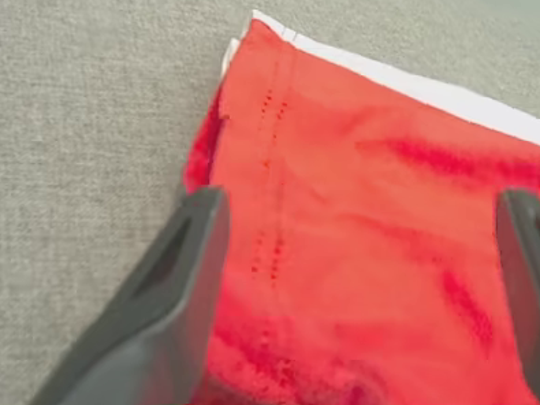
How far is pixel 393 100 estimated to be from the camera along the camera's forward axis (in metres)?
0.201

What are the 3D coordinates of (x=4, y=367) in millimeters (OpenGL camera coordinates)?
(-48, -30, -128)

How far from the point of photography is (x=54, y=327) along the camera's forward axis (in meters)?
0.136

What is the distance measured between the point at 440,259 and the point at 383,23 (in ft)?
0.467

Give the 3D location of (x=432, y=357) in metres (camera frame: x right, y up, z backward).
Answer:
(0.036, -0.034, -0.145)

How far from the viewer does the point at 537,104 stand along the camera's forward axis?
0.283 m

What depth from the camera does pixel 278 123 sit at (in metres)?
0.174

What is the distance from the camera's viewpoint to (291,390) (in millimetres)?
125

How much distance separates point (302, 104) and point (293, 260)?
4.9 cm

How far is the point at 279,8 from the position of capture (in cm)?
24.9

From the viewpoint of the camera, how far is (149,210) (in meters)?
0.162

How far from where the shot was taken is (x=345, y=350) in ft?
0.434

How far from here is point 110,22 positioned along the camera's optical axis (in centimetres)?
20.3

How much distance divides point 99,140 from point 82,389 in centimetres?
10.7

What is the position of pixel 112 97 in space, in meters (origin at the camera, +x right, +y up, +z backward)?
(-0.041, 0.028, -0.181)

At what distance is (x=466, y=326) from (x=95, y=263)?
0.085 meters
